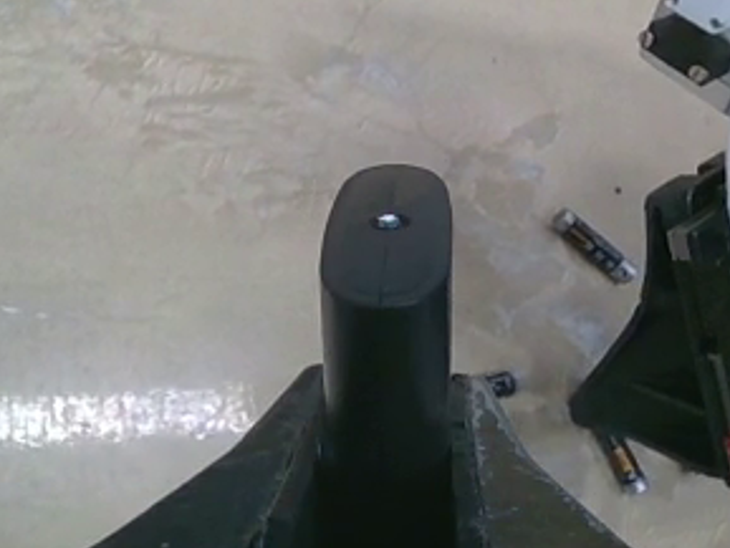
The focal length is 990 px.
**How much further from the lens than the surface at (400, 440) is the surface at (693, 117)? Use a full sentence.**
Taking the surface at (400, 440) as the reference, the surface at (693, 117) is farther away by 366 mm.

**How much further from the lens than the surface at (420, 438) is the surface at (13, 125)? Use a full sentence.**
Taking the surface at (420, 438) as the reference, the surface at (13, 125) is farther away by 216 mm.

**How much further from the lens than the surface at (99, 271) is the surface at (455, 41)? Use a full sentence.**
Taking the surface at (99, 271) as the reference, the surface at (455, 41) is farther away by 92 mm.

